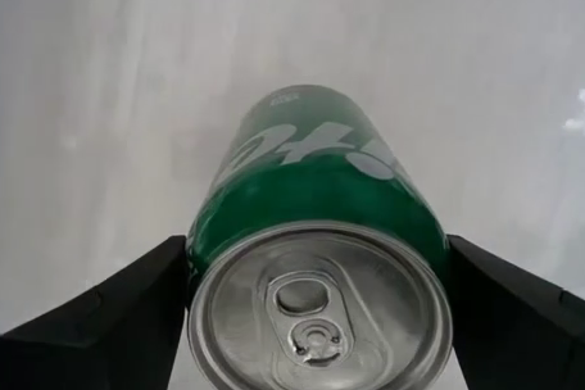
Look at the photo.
the green Sprite can at (320, 325) lateral offset ... Right: 0.4 cm.
